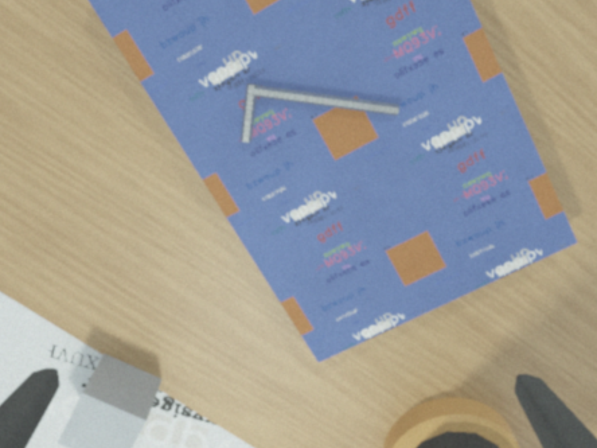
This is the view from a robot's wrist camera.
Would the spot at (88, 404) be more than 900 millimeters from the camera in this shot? no
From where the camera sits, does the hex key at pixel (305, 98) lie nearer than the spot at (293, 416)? yes
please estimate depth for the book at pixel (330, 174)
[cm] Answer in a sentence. The range from the camera to the book at pixel (330, 174) is 34.1 centimeters.
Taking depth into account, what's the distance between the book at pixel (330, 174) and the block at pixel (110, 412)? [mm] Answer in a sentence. The direct distance between the book at pixel (330, 174) and the block at pixel (110, 412) works out to 192 millimeters.
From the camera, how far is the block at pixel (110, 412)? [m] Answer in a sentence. Seen from the camera, the block at pixel (110, 412) lies at a depth of 0.372 meters.
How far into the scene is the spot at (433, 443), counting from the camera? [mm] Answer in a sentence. The distance from the camera to the spot at (433, 443) is 396 millimeters.
